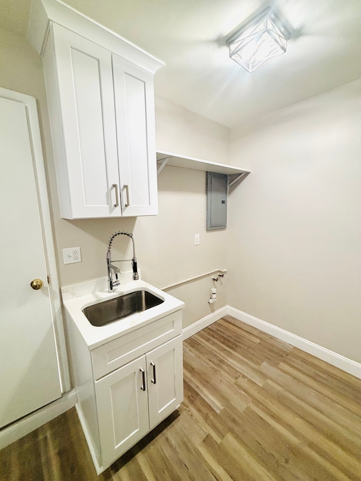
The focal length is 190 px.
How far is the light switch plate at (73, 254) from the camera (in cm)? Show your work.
Endpoints: (62, 256), (81, 254)
Physical span ≈ 13.6 cm
Apparent span = √((81 - 62)² + (256 - 254)²) = 19 px
Depth = focal length · physical span / apparent span = 190 · 13.6 / 19 = 136.0 cm
